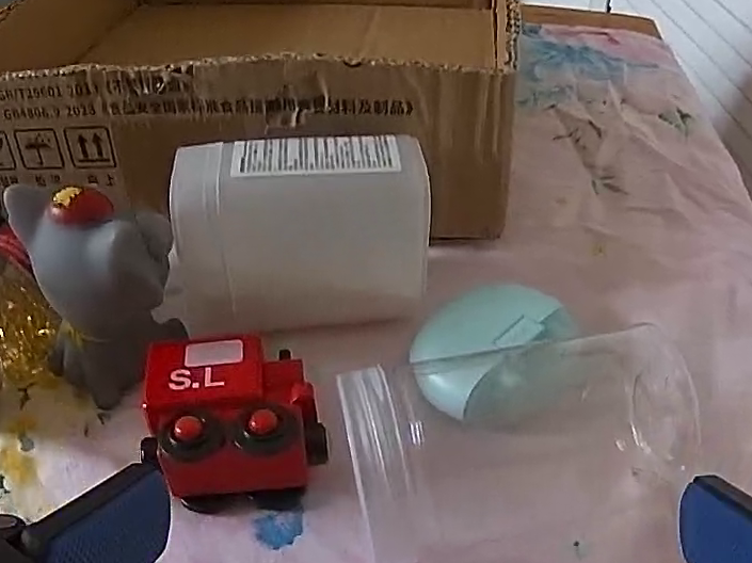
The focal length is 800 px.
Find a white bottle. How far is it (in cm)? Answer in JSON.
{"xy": [291, 232], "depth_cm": 24.9}
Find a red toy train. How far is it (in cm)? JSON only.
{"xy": [232, 420], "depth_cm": 21.8}
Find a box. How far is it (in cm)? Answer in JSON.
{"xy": [173, 35], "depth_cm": 45.1}
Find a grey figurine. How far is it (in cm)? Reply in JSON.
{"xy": [101, 261], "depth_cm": 21.5}
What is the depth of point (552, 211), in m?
0.335
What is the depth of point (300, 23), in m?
0.465
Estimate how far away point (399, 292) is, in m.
0.272
